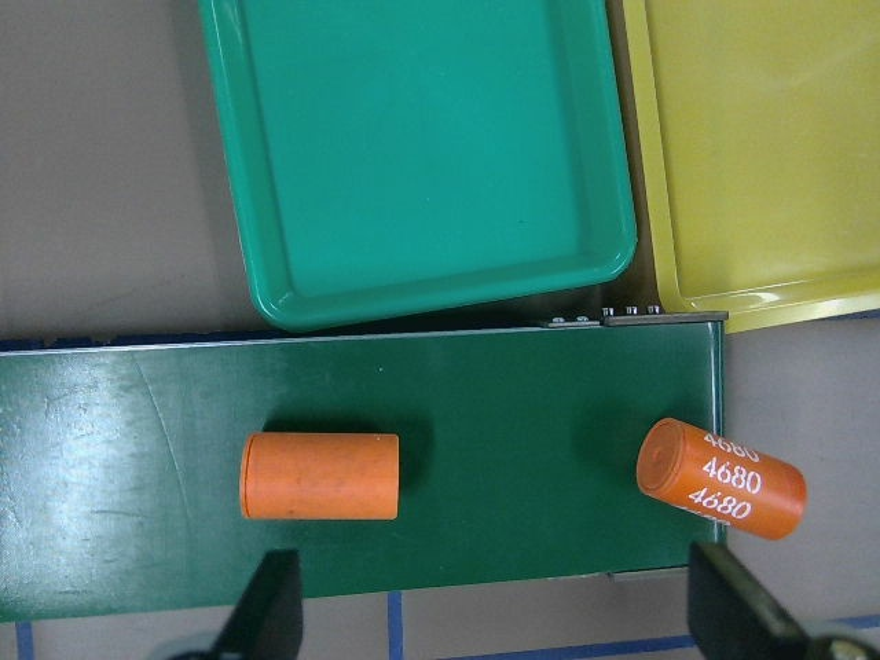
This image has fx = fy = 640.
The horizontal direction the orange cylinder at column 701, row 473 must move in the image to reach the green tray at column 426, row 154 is left.
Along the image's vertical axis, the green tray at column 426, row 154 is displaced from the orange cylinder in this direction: up.
